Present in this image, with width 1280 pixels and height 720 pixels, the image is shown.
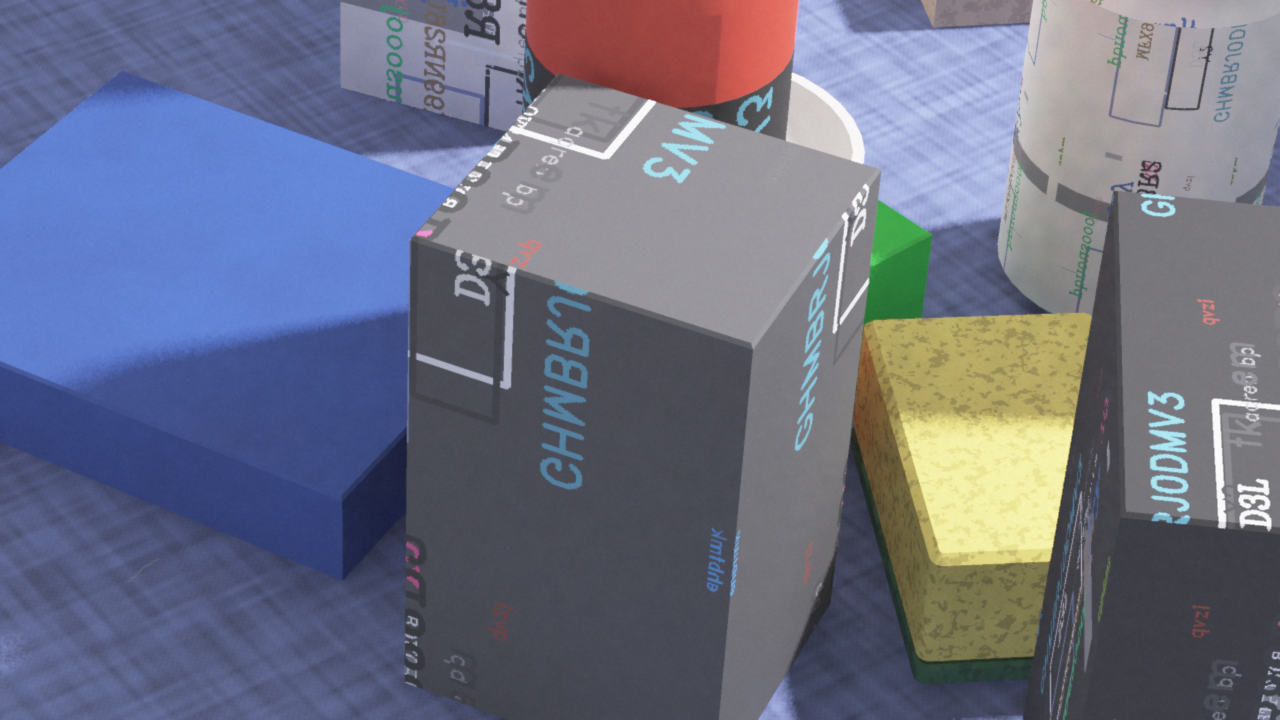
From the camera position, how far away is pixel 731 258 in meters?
0.66

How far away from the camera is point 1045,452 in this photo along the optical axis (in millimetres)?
751

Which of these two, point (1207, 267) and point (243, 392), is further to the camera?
point (243, 392)

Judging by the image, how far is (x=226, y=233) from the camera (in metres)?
0.82

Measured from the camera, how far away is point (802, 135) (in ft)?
2.94

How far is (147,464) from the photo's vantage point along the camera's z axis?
77.1cm

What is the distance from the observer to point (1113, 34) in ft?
2.60

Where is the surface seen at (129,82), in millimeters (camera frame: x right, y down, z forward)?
(-134, -73, 872)

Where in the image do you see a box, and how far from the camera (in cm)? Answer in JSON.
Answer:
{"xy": [212, 318], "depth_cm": 79.4}

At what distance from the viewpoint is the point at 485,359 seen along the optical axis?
2.197 feet

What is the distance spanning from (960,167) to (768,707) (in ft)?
0.73

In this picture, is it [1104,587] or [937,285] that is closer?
[1104,587]

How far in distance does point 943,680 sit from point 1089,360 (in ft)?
0.38

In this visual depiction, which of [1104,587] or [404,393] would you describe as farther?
[404,393]

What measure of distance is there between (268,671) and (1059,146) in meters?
0.24

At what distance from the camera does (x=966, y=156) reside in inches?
35.82

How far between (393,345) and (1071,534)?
201 mm

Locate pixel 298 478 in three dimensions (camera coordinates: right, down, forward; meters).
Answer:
(-0.077, 0.027, 0.750)
